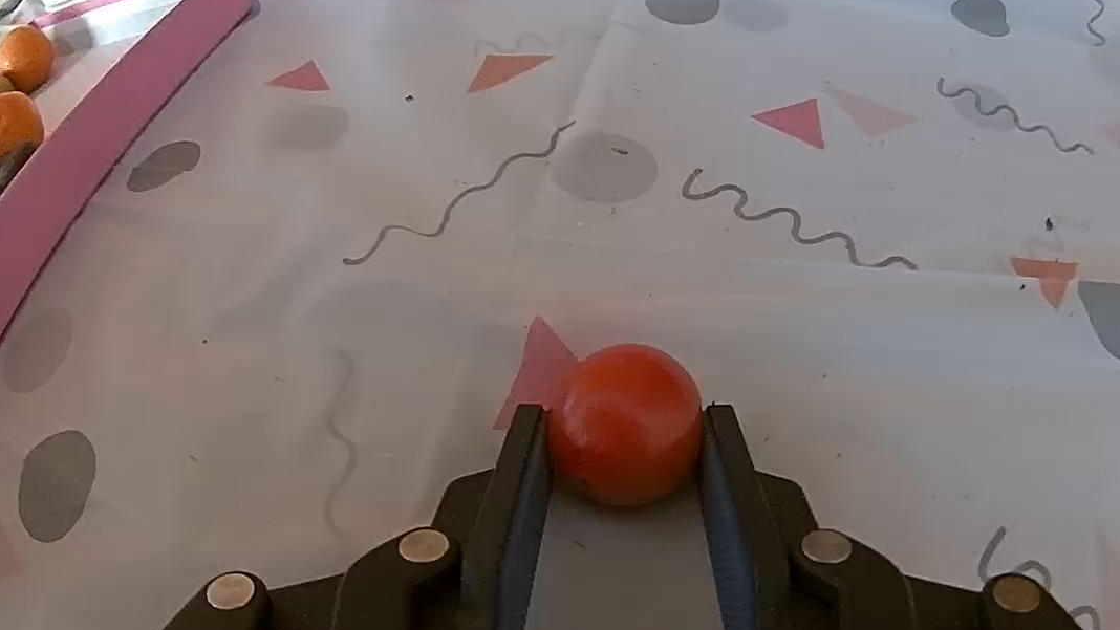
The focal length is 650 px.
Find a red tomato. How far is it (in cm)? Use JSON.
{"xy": [627, 438], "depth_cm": 10.5}
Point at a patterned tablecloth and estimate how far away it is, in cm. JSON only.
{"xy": [847, 150], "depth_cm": 19.0}
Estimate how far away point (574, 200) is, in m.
0.173
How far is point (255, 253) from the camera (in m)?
0.156
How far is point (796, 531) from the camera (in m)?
0.083
